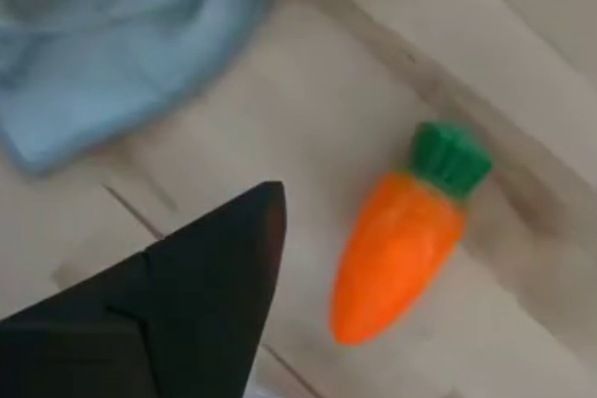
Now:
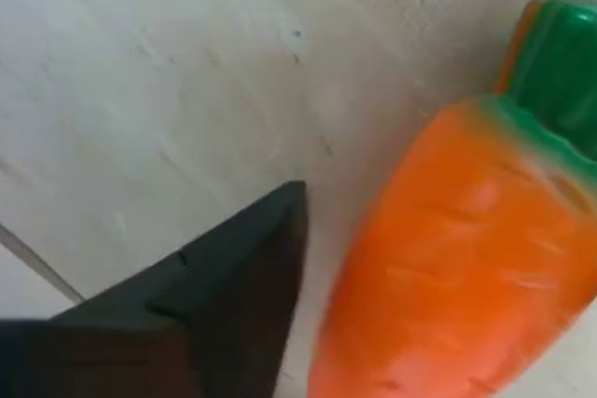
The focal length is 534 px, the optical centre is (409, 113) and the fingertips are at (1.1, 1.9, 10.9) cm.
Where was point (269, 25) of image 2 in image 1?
[310, 148]
